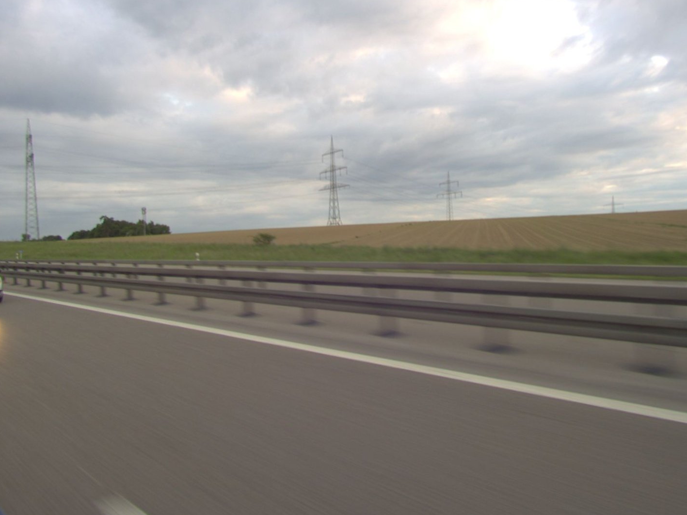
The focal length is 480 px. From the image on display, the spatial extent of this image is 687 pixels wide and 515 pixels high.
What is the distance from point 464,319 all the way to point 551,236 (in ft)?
223

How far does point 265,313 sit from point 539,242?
5343 centimetres

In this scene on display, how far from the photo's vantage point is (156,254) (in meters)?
56.8

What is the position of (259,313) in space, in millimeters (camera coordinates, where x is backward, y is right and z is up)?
(-11498, -1995, -1276)

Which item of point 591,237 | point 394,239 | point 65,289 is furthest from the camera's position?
point 394,239

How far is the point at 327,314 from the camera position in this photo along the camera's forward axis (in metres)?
10.8

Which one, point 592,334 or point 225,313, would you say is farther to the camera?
point 225,313

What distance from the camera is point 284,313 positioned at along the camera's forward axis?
37.0 ft

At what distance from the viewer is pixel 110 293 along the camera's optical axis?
1774 cm

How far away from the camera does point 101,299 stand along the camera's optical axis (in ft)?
52.7

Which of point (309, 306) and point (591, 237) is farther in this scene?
point (591, 237)

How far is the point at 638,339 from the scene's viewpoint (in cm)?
556

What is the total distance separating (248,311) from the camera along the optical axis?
11741 mm

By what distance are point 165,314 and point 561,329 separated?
9.15 meters

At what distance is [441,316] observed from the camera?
283 inches

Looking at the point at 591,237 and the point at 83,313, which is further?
the point at 591,237

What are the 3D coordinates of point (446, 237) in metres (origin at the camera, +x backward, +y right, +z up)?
(-79.51, 16.94, 3.24)

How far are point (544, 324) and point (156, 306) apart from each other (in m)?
10.5

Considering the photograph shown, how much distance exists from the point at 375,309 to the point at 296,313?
11.4 feet

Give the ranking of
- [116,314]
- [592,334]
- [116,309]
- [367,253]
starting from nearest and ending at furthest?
[592,334], [116,314], [116,309], [367,253]

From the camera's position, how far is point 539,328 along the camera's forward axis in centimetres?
627

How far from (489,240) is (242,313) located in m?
62.3

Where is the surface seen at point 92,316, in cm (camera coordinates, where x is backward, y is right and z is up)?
(-1153, -593, -134)
